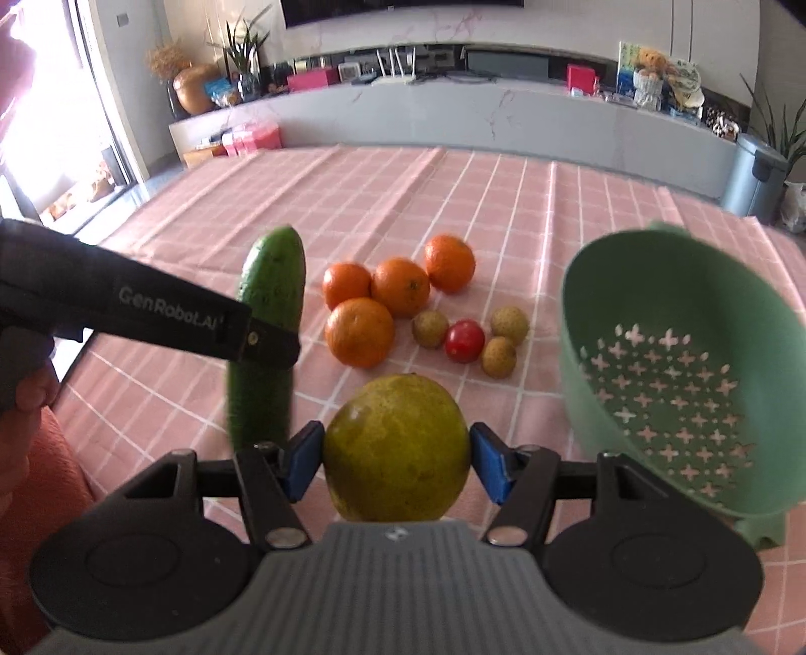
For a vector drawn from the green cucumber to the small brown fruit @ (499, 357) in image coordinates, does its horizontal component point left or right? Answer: Right
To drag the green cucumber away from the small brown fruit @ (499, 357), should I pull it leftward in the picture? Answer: Yes
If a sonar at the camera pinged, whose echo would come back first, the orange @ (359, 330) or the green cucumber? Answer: The green cucumber
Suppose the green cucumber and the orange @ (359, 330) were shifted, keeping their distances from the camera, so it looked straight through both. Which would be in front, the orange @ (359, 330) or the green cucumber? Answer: The green cucumber
